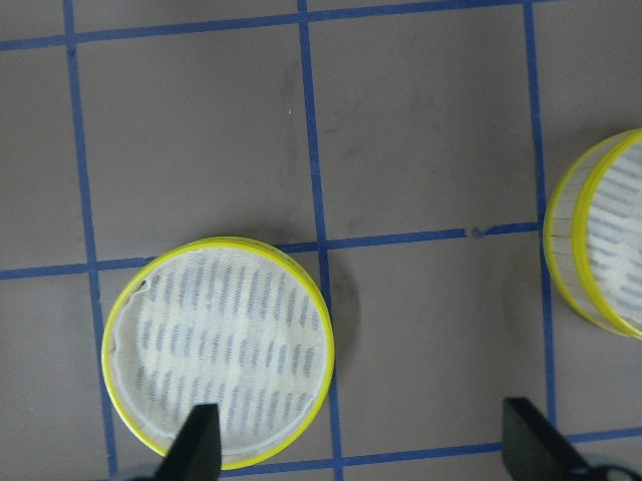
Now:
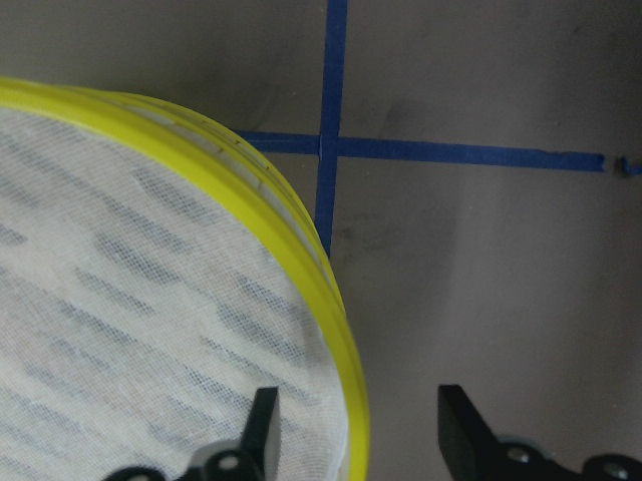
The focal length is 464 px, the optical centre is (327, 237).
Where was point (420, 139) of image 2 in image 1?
[366, 235]
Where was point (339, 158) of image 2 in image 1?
[328, 251]
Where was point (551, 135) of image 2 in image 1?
[433, 223]
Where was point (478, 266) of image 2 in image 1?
[411, 295]
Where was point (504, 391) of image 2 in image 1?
[443, 367]
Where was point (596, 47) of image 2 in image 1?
[445, 178]
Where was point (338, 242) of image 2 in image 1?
[334, 292]
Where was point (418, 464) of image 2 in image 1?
[403, 419]
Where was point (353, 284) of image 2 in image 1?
[346, 314]
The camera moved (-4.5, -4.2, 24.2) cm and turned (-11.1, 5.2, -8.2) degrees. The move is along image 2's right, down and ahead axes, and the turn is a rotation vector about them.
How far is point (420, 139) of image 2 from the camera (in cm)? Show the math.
Match in image 1: (366, 235)
Lens distortion: small
Without the rotation = (366, 235) rotated by (11.1, -5.2, 8.2) degrees = (331, 147)
Shift in x = 331 − 420 = -89 px
Pixels from centre = 331 − 327 = 4 px
Depth = (focal length × move right − pixels from centre × move ahead) / shift = (464 × (-4.5) − 4 × 24.2) / (-89) = (-2088 − 96.8) / (-89) = -2184.8 / (-89) = 24.5 cm
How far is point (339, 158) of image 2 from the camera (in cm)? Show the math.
Match in image 1: (328, 251)
Lens distortion: small
Without the rotation = (328, 251) rotated by (11.1, -5.2, 8.2) degrees = (290, 157)
Shift in x = 290 − 339 = -49 px
Pixels from centre = 290 − 327 = -37 px
Depth = (focal length × move right − pixels from centre × move ahead) / shift = (464 × (-4.5) − (-37) × 24.2) / (-49) = (-2088 − (-895.4)) / (-49) = -1192.6 / (-49) = 24.3 cm
